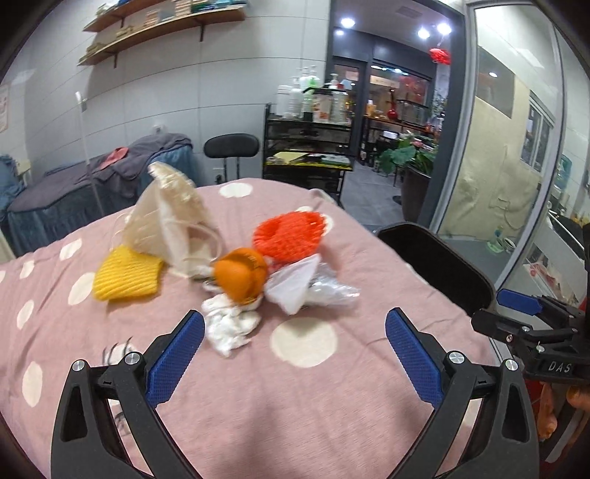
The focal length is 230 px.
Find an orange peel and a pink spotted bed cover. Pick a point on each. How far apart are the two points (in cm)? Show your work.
Orange peel: at (241, 275), depth ≈ 22.6 cm
Pink spotted bed cover: at (295, 398), depth ≈ 15.2 cm
Difference across the image ≈ 10.8 cm
Depth difference = 22.6 - 15.2 = 7.4 cm
Distance = √(difference across the image² + depth difference²) = √(10.8² + 7.4²) = 13.1 cm
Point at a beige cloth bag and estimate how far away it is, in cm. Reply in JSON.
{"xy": [165, 217], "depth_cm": 21.7}
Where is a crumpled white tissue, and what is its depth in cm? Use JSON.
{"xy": [228, 326], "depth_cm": 20.7}
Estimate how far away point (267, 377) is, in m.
0.174
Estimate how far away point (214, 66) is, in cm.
93.0
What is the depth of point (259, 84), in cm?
102.9
